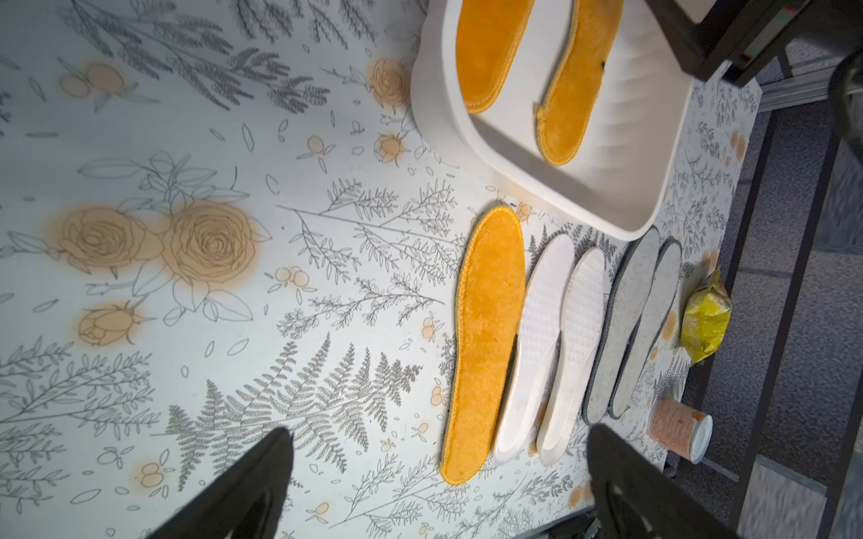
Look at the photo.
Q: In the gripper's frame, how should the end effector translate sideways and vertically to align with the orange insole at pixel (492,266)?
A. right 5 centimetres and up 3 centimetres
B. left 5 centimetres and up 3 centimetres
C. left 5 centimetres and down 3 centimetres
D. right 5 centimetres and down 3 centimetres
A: D
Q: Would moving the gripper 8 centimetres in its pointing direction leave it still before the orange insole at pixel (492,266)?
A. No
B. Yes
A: B
